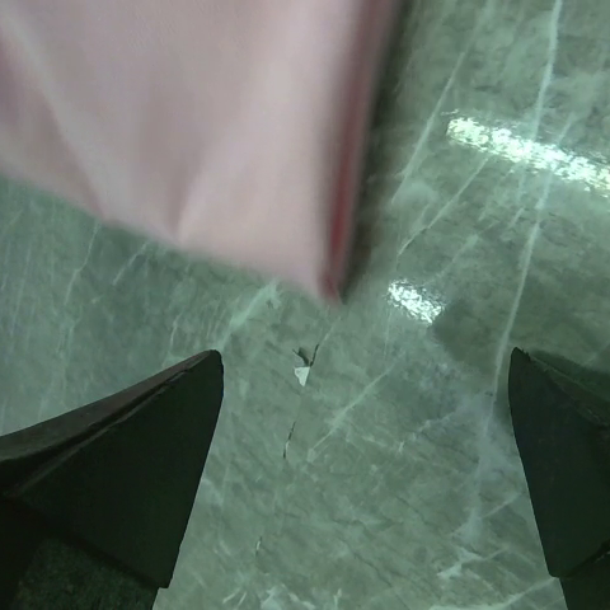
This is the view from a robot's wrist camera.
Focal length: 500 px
The gap between the jaw tips and the pink cloth located at x=234, y=121 is about 11.5 cm.
